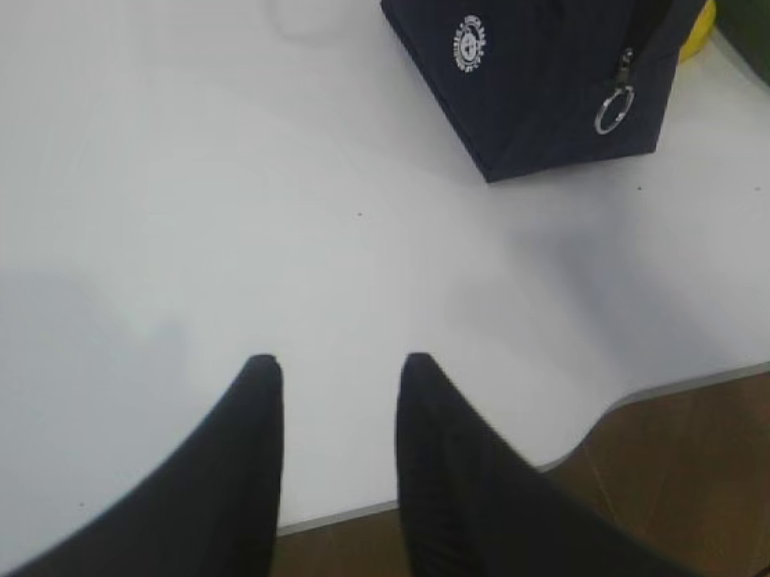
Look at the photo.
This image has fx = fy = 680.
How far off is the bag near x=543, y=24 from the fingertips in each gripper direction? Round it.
12 cm to the right, 4 cm up and 30 cm forward.
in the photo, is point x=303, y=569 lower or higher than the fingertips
Lower.
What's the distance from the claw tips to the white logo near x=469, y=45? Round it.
About 38 cm.
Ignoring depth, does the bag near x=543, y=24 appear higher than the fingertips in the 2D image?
Yes.
